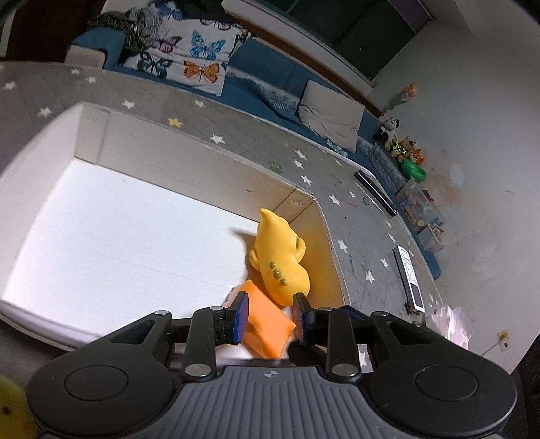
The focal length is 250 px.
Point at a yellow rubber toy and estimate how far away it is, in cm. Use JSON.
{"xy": [278, 250], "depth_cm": 23.7}
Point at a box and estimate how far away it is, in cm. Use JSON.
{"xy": [126, 217], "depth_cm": 20.5}
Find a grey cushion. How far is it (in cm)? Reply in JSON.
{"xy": [329, 113], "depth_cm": 179.7}
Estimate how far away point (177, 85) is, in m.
1.107
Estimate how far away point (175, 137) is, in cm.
20.9
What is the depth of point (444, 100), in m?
1.749
